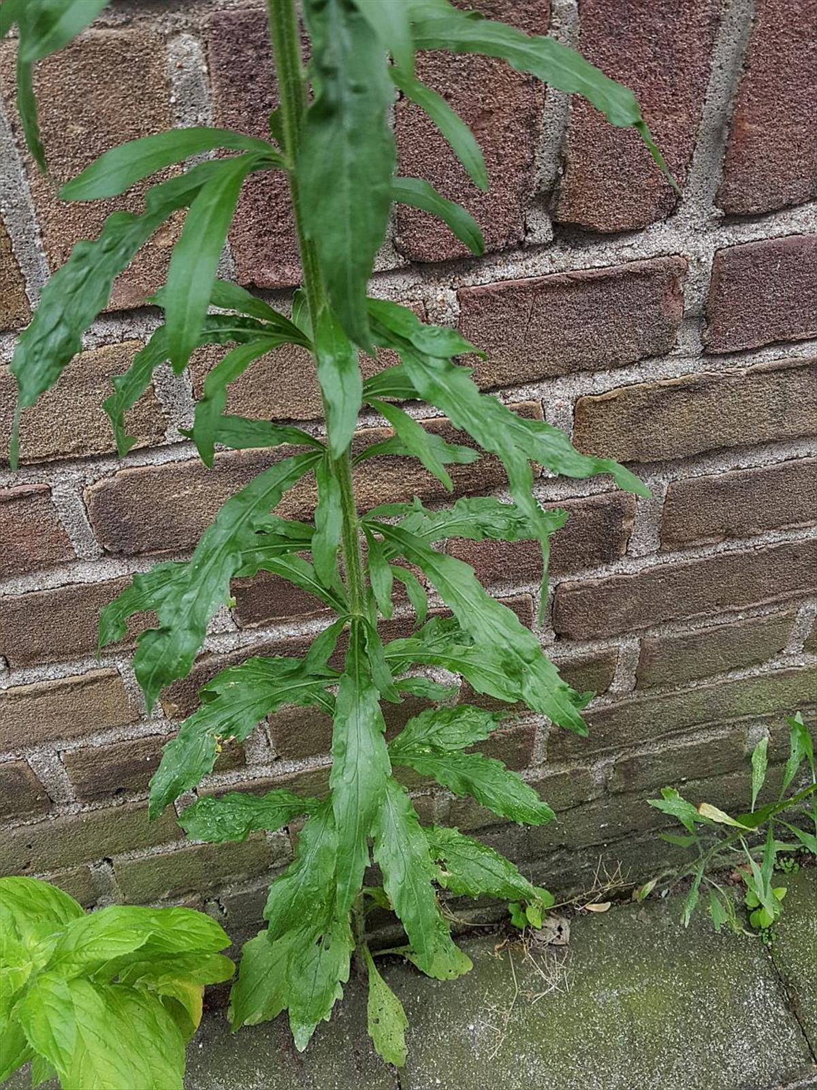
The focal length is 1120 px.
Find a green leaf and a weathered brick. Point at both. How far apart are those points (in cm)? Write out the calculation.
Green leaf: at (92, 285), depth ≈ 35.3 cm
Weathered brick: at (204, 490), depth ≈ 53.4 cm
Gap in the image plane ≈ 5.6 cm
Depth gap = 53.4 − 35.3 = 18.1 cm
Straight-line distance = √(gap in the image plane² + depth gap²) = √(5.6² + 18.1²) = 18.9 cm
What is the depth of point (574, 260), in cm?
49.5
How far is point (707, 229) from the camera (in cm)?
49.8
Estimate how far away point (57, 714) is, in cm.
60.1
